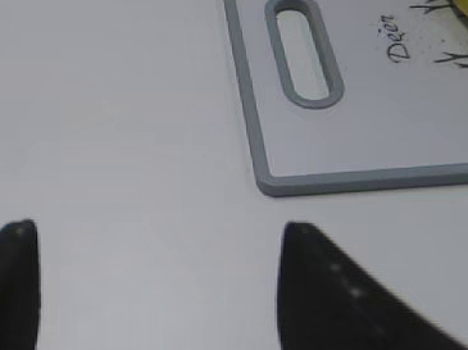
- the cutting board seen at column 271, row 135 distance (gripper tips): 288 millimeters
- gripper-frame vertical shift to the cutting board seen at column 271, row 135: 86 millimeters down
